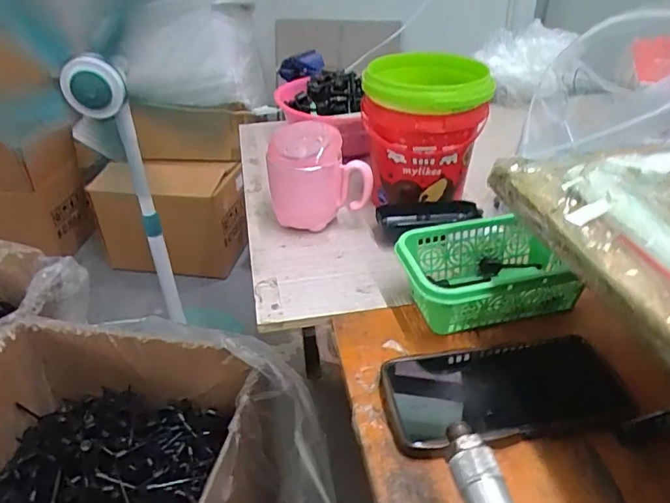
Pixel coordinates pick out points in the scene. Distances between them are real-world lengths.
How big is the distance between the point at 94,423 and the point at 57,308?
0.762 feet

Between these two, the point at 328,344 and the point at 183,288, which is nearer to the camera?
the point at 328,344

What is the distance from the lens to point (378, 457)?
33.8 cm

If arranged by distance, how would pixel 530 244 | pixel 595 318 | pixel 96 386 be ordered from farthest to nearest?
pixel 96 386 > pixel 530 244 > pixel 595 318

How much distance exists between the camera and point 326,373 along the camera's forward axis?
1245 mm

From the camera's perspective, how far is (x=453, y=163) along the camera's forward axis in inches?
21.28

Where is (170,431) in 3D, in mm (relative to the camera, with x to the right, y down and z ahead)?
(-264, 289, 821)

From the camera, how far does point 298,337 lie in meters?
1.450

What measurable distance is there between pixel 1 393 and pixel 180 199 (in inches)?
30.30

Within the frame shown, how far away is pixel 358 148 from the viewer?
2.242 ft

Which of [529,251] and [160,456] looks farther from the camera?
[160,456]

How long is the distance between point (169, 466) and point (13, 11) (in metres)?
0.738

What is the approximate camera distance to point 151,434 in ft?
2.666

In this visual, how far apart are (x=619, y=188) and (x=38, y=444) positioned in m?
0.904

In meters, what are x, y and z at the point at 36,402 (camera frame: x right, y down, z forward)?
(-0.511, 0.258, 0.874)

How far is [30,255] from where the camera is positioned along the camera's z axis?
104.7 centimetres

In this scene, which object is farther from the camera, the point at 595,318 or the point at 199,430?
the point at 199,430

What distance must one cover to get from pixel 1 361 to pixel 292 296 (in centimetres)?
62.7

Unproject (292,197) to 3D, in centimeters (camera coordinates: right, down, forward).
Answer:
(-4.4, -5.6, 53.2)

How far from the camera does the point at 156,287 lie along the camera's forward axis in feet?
5.549

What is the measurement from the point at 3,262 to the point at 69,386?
351 millimetres

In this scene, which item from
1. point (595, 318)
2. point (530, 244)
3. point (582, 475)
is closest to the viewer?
point (582, 475)

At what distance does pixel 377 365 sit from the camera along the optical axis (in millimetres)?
398
